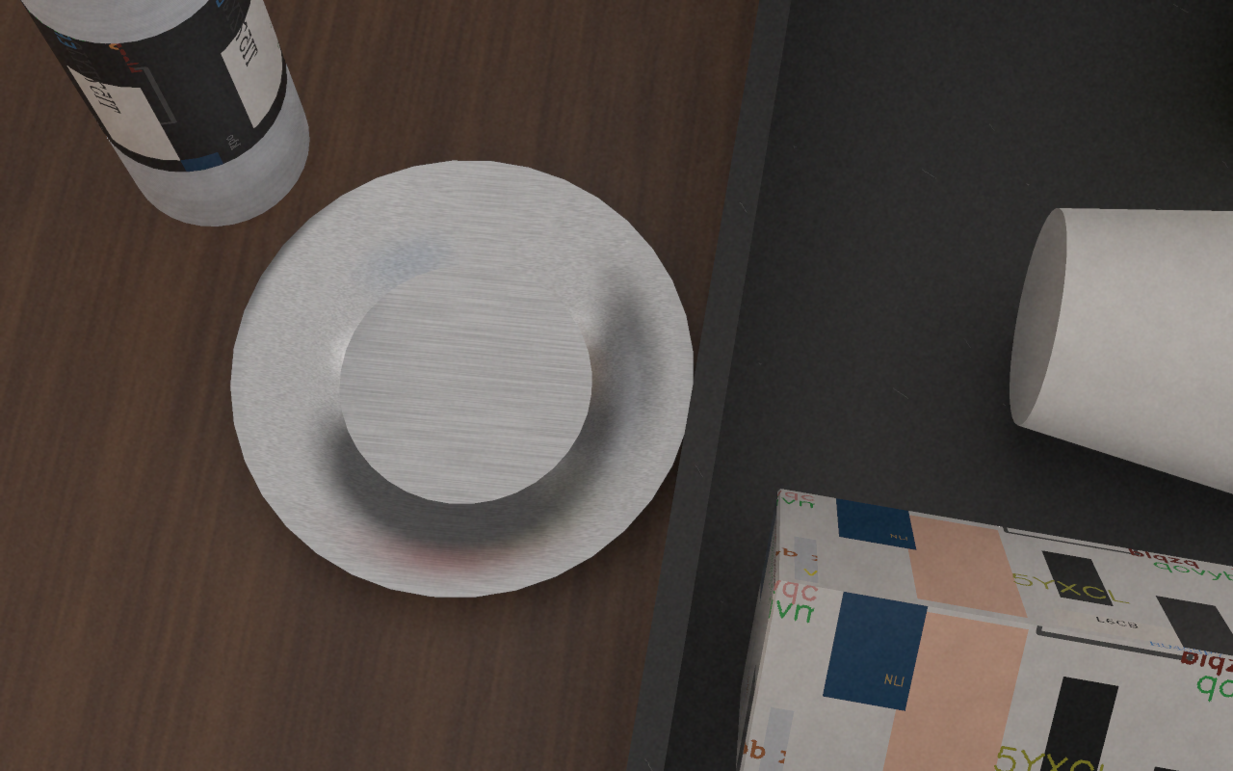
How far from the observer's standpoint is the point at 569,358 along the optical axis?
51.8cm

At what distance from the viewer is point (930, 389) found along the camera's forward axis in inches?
20.32

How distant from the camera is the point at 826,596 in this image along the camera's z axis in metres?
0.40

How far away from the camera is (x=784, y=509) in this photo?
0.45 meters

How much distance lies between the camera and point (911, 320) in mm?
524

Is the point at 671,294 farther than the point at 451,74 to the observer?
No

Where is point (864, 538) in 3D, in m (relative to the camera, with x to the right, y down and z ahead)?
(0.066, 0.041, 0.439)

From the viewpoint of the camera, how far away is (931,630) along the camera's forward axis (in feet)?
1.32

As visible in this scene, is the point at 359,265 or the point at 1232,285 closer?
the point at 1232,285

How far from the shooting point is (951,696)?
406 mm

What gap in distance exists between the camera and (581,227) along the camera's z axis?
1.714 ft

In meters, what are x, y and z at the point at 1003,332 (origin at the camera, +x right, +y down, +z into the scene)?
(0.123, -0.017, 0.522)

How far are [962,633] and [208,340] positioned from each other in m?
0.26

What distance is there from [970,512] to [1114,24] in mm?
181

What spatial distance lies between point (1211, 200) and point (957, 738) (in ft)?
0.74

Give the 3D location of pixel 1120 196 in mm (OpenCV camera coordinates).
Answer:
(165, -62, 538)

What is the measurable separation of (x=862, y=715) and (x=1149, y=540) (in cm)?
14.0

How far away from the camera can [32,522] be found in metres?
0.51

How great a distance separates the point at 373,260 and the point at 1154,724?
27.1cm

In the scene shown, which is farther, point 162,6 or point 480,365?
point 480,365

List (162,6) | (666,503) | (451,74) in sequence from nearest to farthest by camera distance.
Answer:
1. (162,6)
2. (666,503)
3. (451,74)

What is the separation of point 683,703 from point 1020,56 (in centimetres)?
24.6

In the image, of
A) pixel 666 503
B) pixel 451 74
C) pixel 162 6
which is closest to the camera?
pixel 162 6
